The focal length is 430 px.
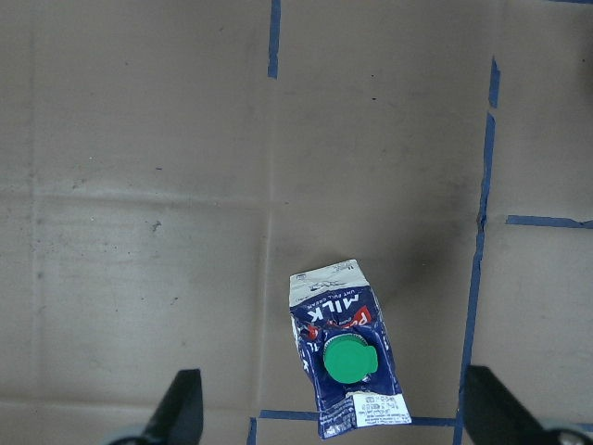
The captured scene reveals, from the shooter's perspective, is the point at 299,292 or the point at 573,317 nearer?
the point at 299,292

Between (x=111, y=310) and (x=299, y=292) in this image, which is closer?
(x=299, y=292)

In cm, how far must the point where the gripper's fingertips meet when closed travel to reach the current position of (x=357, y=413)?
16.0

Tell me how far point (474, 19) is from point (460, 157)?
144 mm

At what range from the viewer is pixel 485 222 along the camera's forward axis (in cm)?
47.2

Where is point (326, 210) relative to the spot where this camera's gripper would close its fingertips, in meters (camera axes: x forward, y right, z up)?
(0.308, 0.016, 0.070)

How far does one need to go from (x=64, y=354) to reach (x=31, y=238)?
0.134m

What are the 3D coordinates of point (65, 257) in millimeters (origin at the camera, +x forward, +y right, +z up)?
(466, -258, -41)

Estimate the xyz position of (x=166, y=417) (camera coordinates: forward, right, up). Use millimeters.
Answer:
(114, -36, -53)

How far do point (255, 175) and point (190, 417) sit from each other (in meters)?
0.349

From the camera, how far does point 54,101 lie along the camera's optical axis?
1.472 ft

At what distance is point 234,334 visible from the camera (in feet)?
1.571

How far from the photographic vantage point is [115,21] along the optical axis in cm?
44.2

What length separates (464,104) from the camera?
1.508 ft

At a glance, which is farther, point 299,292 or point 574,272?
point 574,272

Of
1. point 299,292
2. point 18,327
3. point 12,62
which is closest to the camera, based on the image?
point 299,292

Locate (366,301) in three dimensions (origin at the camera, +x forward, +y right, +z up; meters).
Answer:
(0.328, 0.049, -0.063)

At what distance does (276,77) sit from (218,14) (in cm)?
8.8

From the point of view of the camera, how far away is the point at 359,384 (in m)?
0.299

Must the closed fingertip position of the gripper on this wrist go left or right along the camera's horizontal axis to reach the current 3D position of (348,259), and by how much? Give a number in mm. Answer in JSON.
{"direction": "right", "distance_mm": 41}

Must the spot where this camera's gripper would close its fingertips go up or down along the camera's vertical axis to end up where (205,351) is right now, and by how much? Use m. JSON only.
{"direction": "down", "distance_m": 0.088}

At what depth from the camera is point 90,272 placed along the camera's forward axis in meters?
0.468

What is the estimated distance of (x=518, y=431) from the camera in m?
0.110

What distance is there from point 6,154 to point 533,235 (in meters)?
0.579

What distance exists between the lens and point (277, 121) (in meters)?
0.457

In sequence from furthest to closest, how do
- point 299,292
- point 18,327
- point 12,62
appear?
point 18,327 → point 12,62 → point 299,292

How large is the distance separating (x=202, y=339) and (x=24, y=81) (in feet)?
1.095
